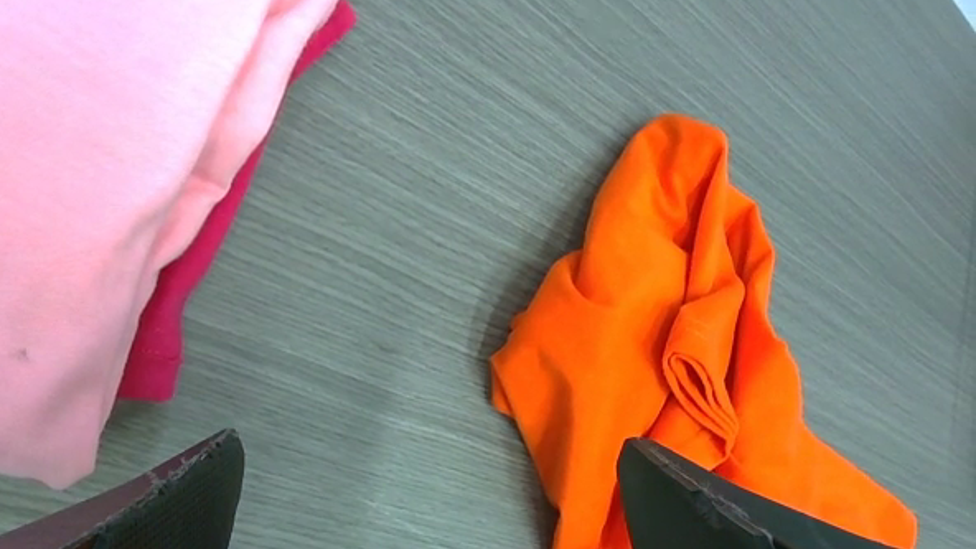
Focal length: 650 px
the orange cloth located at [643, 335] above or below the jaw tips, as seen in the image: above
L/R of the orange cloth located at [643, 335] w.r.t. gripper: right
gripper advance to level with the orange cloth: 10.1cm
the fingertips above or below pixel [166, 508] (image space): above
